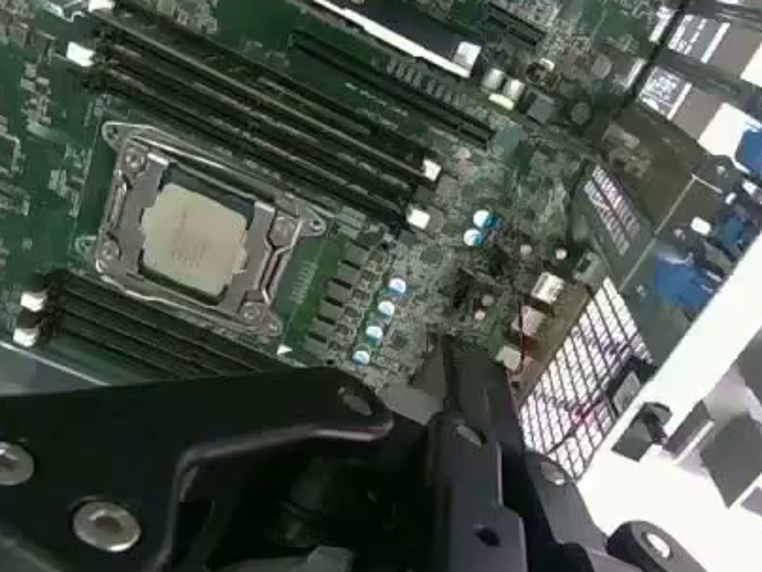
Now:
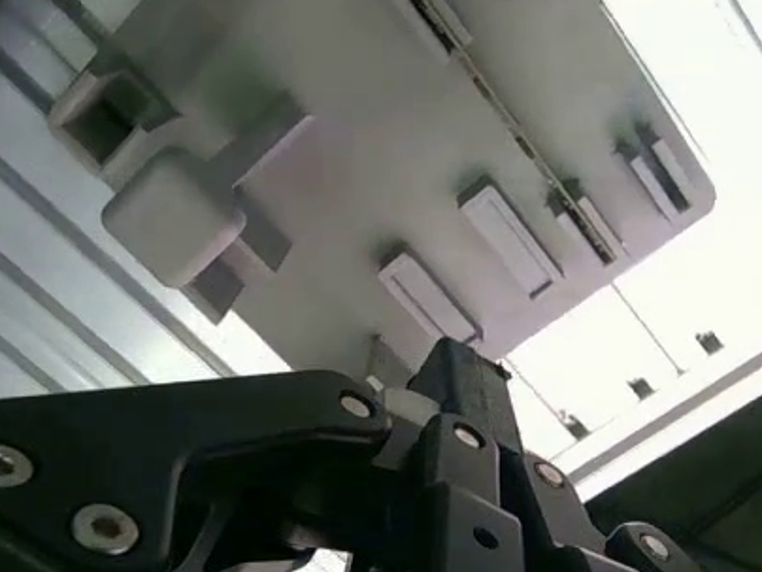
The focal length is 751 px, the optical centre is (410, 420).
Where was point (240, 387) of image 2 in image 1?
on the gripper
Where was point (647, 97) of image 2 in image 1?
out of view
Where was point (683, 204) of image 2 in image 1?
out of view
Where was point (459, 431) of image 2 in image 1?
moved
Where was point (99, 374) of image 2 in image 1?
out of view
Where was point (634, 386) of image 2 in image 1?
out of view
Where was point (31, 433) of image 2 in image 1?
on the gripper
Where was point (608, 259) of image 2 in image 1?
out of view
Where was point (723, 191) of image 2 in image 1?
out of view
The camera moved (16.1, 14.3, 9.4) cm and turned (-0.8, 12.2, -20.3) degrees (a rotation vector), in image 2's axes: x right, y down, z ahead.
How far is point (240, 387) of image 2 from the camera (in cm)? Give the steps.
Match in image 1: it moves with the camera, so can't triangulate
Depth ≈ 10.6 cm
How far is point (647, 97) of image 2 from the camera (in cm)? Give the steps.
Match in image 1: out of view, so can't triangulate
Depth ≈ 30.4 cm
